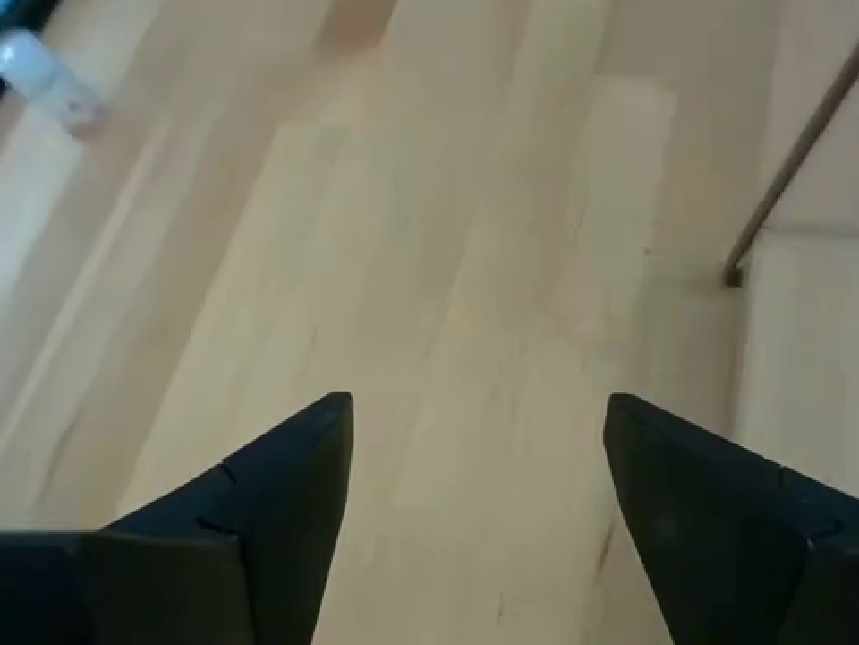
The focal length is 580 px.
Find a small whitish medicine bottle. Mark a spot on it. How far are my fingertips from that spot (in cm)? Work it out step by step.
Where the fingertips would meet: pixel (479, 430), depth: about 11.0 cm
Small whitish medicine bottle: pixel (29, 65), depth: about 35.8 cm
Ahead = object depth - fingertip depth = 35.8 - 11.0 = 24.8 cm
Right of the fingertips: about -25.8 cm
Down from the fingertips: about -18.3 cm
Distance = sqrt(ahead^2 + right^2 + down^2) = sqrt(24.8^2 + (-25.8)^2 + (-18.3)^2) = 40.2 cm
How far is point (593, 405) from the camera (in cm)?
27.3
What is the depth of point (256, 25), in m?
0.412
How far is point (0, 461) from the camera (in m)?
0.325
